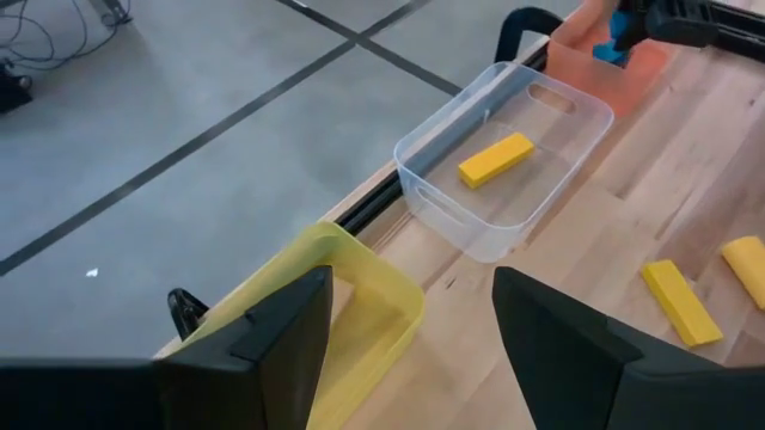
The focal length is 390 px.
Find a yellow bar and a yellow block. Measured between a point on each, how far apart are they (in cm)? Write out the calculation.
Yellow bar: pixel (745, 250), depth ≈ 34.6 cm
Yellow block: pixel (697, 329), depth ≈ 32.0 cm
Gap in the image plane ≈ 9.0 cm
Depth gap = 34.6 - 32.0 = 2.6 cm
Straight-line distance = √(gap in the image plane² + depth gap²) = √(9.0² + 2.6²) = 9.4 cm
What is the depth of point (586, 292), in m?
0.36
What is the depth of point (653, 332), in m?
0.34
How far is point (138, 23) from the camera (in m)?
2.38
